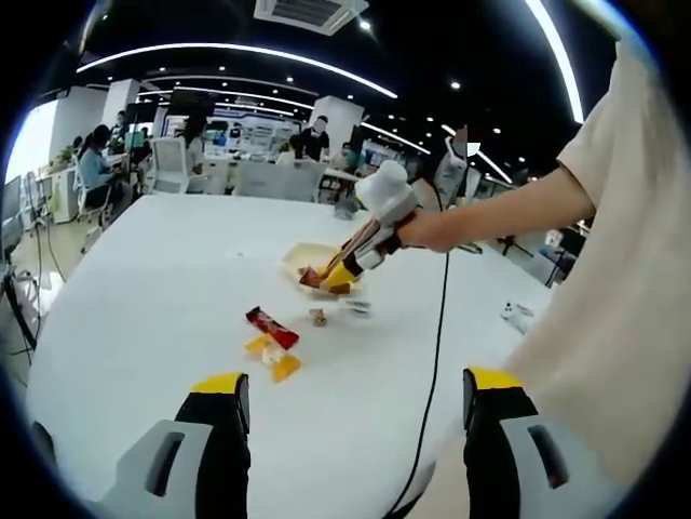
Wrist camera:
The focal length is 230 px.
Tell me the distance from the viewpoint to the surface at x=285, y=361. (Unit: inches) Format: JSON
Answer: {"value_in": 12}
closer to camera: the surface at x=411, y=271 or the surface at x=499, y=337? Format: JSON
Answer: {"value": "surface at x=499, y=337"}
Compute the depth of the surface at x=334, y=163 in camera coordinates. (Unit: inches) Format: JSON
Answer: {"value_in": 148}
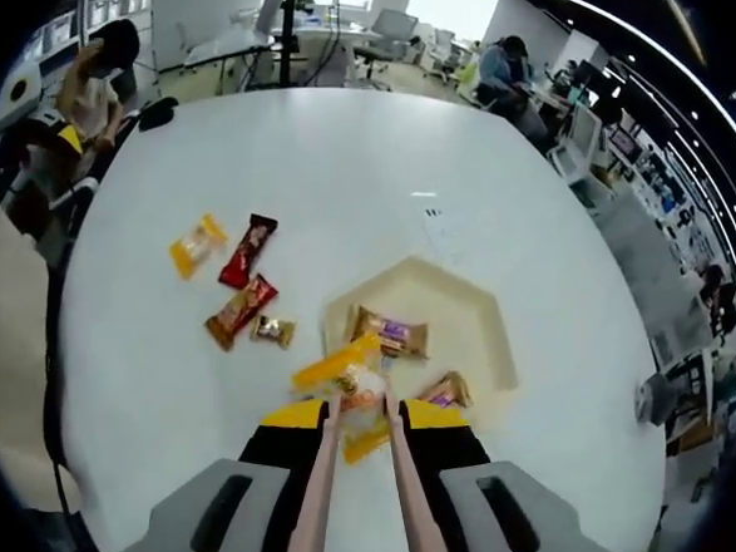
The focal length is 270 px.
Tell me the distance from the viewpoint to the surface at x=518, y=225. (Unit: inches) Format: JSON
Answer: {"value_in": 17}
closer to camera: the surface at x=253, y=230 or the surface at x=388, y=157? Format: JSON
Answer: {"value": "surface at x=253, y=230"}
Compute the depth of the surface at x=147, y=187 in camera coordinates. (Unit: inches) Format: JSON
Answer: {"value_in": 12}
